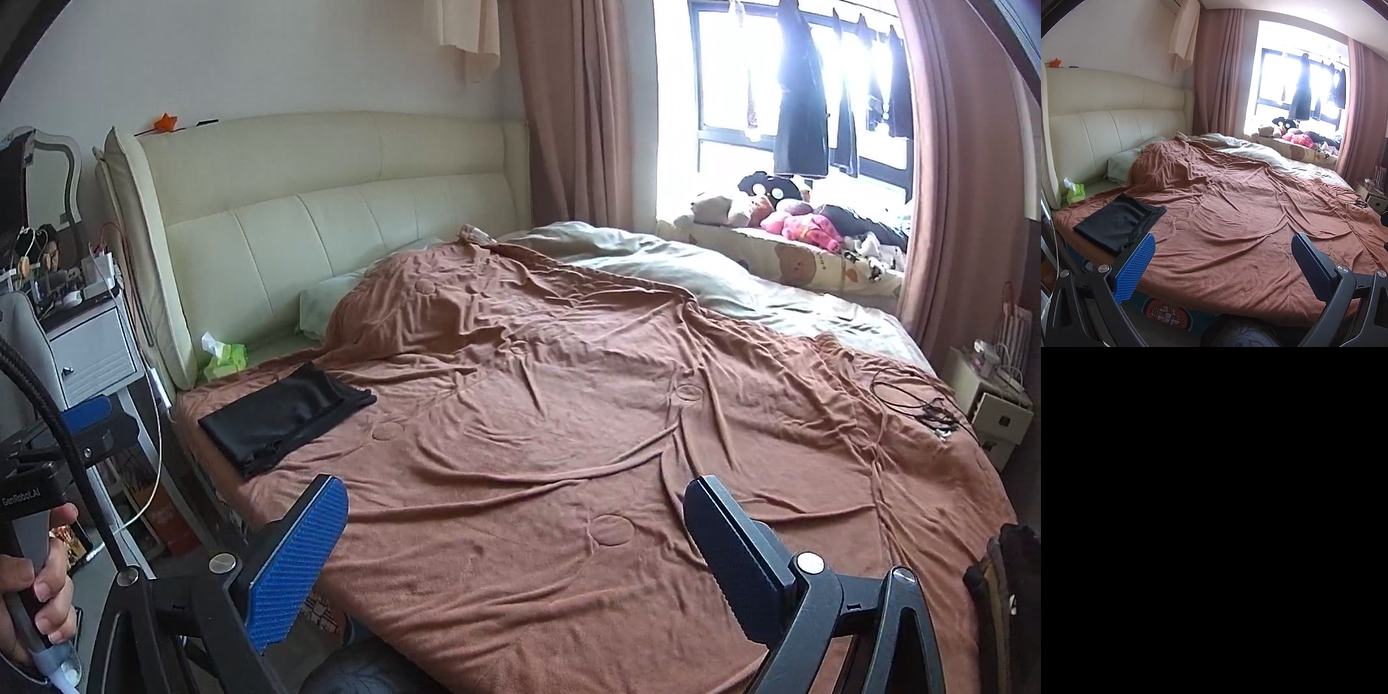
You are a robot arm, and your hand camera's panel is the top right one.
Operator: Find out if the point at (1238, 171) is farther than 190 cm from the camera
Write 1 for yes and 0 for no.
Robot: 0
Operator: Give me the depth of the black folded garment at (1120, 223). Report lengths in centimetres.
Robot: Approximately 47.7 cm.
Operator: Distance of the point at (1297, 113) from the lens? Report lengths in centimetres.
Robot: 181.0 cm from the camera.
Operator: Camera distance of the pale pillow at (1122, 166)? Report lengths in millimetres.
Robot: It's about 757 mm away.
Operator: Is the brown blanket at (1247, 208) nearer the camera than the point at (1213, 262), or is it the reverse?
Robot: Pretty sure it's the point at (1213, 262).
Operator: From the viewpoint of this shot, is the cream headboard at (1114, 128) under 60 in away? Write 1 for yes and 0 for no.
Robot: 1
